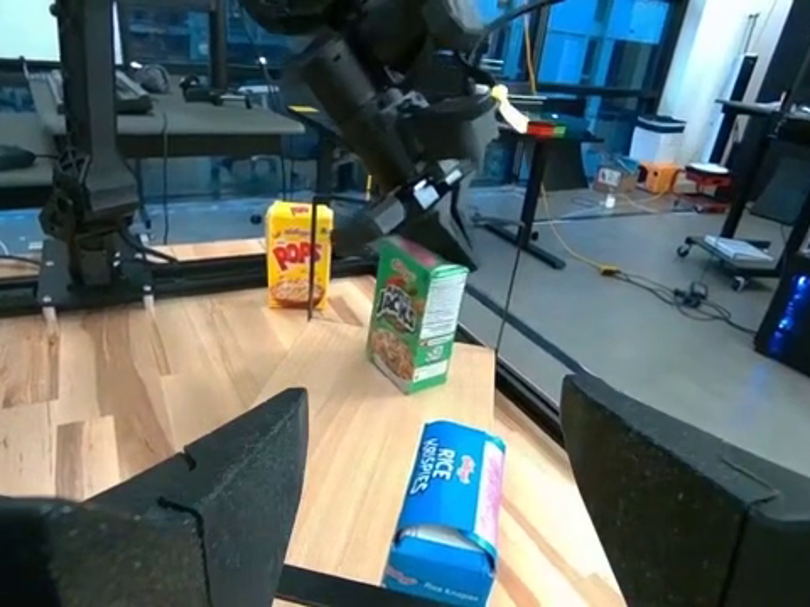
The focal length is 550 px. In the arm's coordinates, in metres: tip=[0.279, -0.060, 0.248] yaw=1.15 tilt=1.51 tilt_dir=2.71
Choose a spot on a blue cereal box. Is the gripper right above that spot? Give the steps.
Blue cereal box: at (441, 558)
Spot straight below the gripper: below the image
Gap right in the image ≈ 0.015 m
Gap up in the image ≈ 0.040 m
Image right, in the arm's axes = (cos(yaw), sin(yaw)) = (cos(1.15), sin(1.15)) = (0.408, 0.913)
Image up, in the arm's axes = (-sin(yaw), cos(yaw)) = (-0.913, 0.408)
Move = gap right · image right + gap up · image up = 0.015 · (0.408, 0.913) + 0.040 · (-0.913, 0.408) = (-0.030, 0.030) m
Target = tip + move = (0.279, -0.060) + (-0.030, 0.030) = (0.249, -0.030) m
Distance to move = √((-0.030)² + 0.030²) = 0.042 m
Lined up (within 0.02 m)? 0.042 ≥ 0.02, so no
